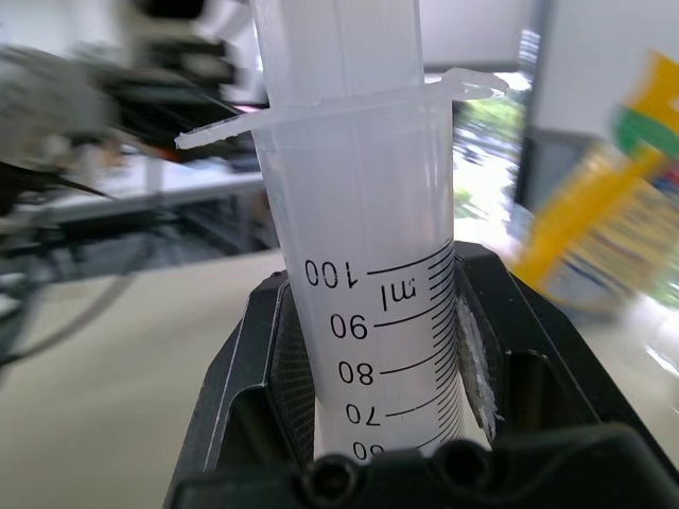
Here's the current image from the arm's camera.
How far does the surface at <637, 444> lie from the point of view of this shot? Roughly is fine.
=> approximately 2 in
So how far away from us is the surface at <274, 146> in this picture? Roughly is fine.
=> approximately 3 in
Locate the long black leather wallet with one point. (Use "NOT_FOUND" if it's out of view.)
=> NOT_FOUND
Where in the image do you see the syringe, and how far from the camera (in inches)? (Use "NOT_FOUND" if it's out of view.)
=> <361, 266>, 3 in
